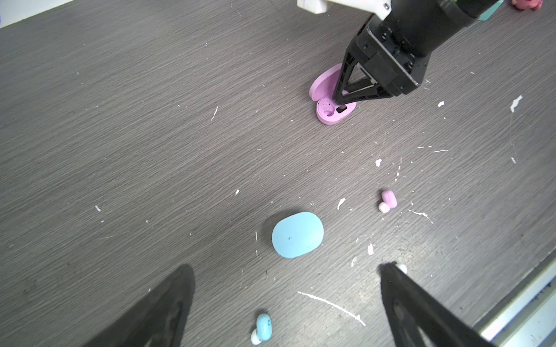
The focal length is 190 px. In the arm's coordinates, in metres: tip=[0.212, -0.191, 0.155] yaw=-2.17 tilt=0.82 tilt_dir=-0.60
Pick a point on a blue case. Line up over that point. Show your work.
Blue case: at (297, 234)
Going straight down, the gripper lands at: (283, 257)
Gap right in the picture: about 0.016 m
Gap up in the picture: about 0.022 m
Picture right, in the arm's axes = (cos(yaw), sin(yaw)) = (cos(-2.17), sin(-2.17)) = (-0.564, -0.826)
Picture up, in the arm's axes = (-sin(yaw), cos(yaw)) = (0.826, -0.564)
Move = gap right * picture right + gap up * picture up = 0.016 * (-0.564, -0.826) + 0.022 * (0.826, -0.564) = (0.009, -0.026) m
Goal = tip + move = (0.212, -0.191) + (0.009, -0.026) = (0.221, -0.217) m
Length of the move = sqrt(0.009^2 + (-0.026)^2) = 0.028 m
Already lined up (within 0.02 m)? 0.028 >= 0.02, so no
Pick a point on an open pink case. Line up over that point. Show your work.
Open pink case: at (328, 116)
Going straight down, the gripper lands at: (283, 257)
Gap right in the picture: about 0.062 m
Gap up in the picture: about 0.165 m
Picture right, in the arm's axes = (cos(yaw), sin(yaw)) = (cos(-2.17), sin(-2.17)) = (-0.564, -0.826)
Picture up, in the arm's axes = (-sin(yaw), cos(yaw)) = (0.826, -0.564)
Move = gap right * picture right + gap up * picture up = 0.062 * (-0.564, -0.826) + 0.165 * (0.826, -0.564) = (0.101, -0.144) m
Goal = tip + move = (0.212, -0.191) + (0.101, -0.144) = (0.313, -0.335) m
Length of the move = sqrt(0.101^2 + (-0.144)^2) = 0.176 m
Already lined up (within 0.02 m)? 0.176 >= 0.02, so no
